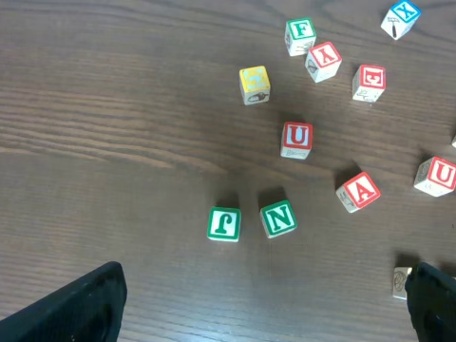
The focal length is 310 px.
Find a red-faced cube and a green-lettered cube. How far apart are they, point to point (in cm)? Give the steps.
Red-faced cube: at (357, 193), depth ≈ 31.6 cm
Green-lettered cube: at (224, 218), depth ≈ 30.2 cm
Difference across the image ≈ 13.6 cm
Depth difference = 31.6 − 30.2 = 1.4 cm
Total distance = √(difference across the image² + depth difference²) = √(13.6² + 1.4²) = 13.7 cm
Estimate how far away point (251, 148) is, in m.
0.36
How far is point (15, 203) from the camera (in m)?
0.33
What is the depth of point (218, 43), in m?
0.40
